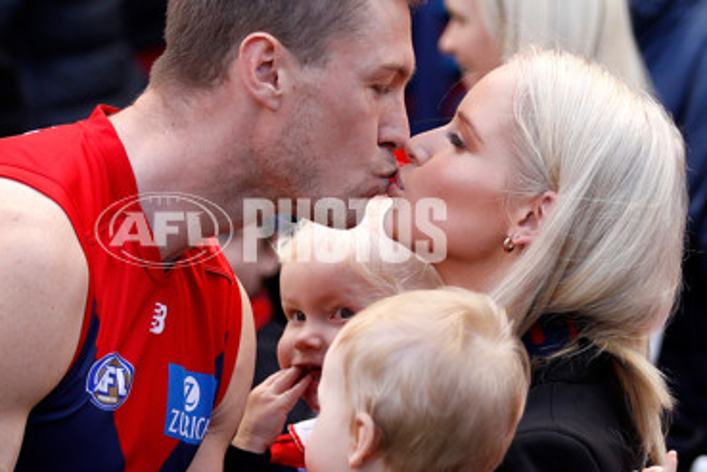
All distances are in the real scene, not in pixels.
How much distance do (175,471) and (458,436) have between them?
0.64 m

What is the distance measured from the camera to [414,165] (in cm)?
268

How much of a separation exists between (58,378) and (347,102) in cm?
70

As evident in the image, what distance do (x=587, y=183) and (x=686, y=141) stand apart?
1.66 meters

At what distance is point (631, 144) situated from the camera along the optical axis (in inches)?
99.3

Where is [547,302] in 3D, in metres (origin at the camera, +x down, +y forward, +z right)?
(0.11, 2.50, 0.32)

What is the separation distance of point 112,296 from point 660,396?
0.93m

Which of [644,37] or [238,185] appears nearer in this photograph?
[238,185]

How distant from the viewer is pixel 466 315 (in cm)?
213

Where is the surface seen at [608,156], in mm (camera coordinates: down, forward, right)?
(-131, 2507, 419)

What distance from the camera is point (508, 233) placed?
257 cm

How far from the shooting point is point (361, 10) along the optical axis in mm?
2559

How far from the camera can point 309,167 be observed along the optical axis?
2564mm

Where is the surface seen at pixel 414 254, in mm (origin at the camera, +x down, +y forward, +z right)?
(32, 2703, 109)

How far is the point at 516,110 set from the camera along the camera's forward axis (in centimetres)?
259

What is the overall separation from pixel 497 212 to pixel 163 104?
59 centimetres

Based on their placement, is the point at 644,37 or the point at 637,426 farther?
the point at 644,37

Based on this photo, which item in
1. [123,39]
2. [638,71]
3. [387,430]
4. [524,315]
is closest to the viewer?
[387,430]

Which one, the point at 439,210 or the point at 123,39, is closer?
the point at 439,210

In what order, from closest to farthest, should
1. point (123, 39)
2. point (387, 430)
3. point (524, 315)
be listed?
point (387, 430), point (524, 315), point (123, 39)

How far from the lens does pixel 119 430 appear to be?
2.38m

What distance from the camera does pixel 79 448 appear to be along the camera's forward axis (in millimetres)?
2337

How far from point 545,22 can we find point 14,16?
2.12 meters
